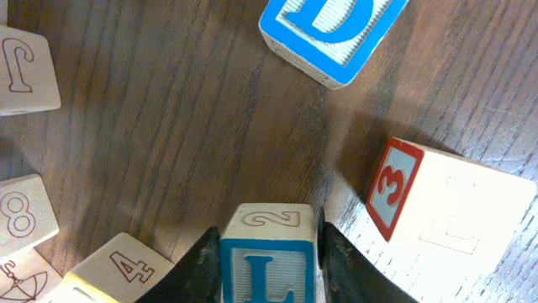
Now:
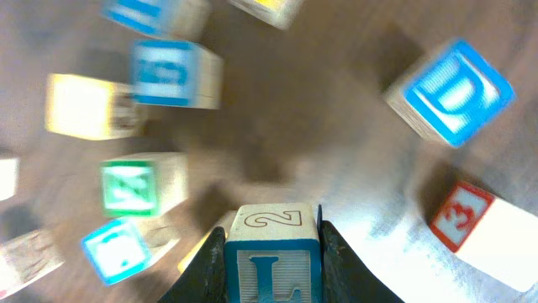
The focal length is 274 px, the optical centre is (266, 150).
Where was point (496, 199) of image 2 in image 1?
[426, 152]
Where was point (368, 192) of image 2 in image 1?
[277, 175]
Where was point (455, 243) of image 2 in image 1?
[387, 224]
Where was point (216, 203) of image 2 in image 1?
[96, 228]
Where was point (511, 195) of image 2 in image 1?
[461, 144]
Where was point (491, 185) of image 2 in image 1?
[432, 136]
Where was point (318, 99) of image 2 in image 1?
[183, 65]
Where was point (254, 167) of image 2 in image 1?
[127, 172]
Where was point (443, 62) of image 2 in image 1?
out of view
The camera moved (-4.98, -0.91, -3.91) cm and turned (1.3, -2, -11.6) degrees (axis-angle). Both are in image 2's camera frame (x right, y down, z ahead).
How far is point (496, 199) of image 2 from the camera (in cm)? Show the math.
In image 1: (426, 152)
Lens distortion: small
With the camera's turn undone = (426, 152) rotated by (-1.3, 2, 11.6) degrees = (435, 192)
Shift in x = 435 - 496 = -61 px
Pixels from centre = 435 - 266 = 169 px
Depth = (focal length * move right - pixels from centre * move ahead) / shift = (274 * (-4.98) - 169 * (-3.91)) / (-61) = (-1364.52 - (-660.79)) / (-61) = -703.73 / (-61) = 11.5 cm
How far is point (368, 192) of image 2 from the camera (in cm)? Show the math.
In image 1: (277, 175)
Lens distortion: small
With the camera's turn undone = (277, 175) rotated by (-1.3, 2, 11.6) degrees = (281, 184)
Shift in x = 281 - 368 = -87 px
Pixels from centre = 281 - 266 = 15 px
Depth = (focal length * move right - pixels from centre * move ahead) / shift = (274 * (-4.98) - 15 * (-3.91)) / (-87) = (-1364.52 - (-58.65)) / (-87) = -1305.87 / (-87) = 15.0 cm
